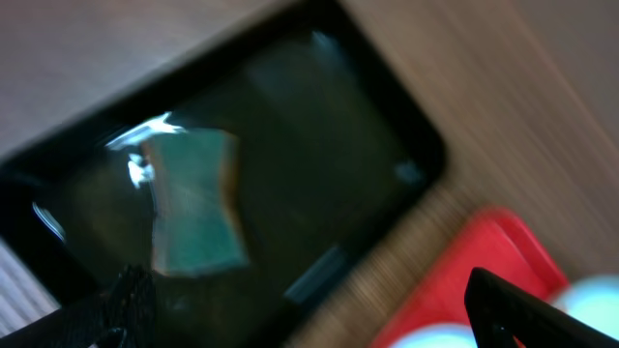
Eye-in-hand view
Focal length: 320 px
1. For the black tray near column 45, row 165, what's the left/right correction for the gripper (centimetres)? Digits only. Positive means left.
17
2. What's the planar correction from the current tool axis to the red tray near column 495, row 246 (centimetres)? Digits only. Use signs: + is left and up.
(-18, -13)
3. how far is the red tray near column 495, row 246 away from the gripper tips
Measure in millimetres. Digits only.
286
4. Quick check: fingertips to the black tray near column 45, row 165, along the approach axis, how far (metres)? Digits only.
0.11
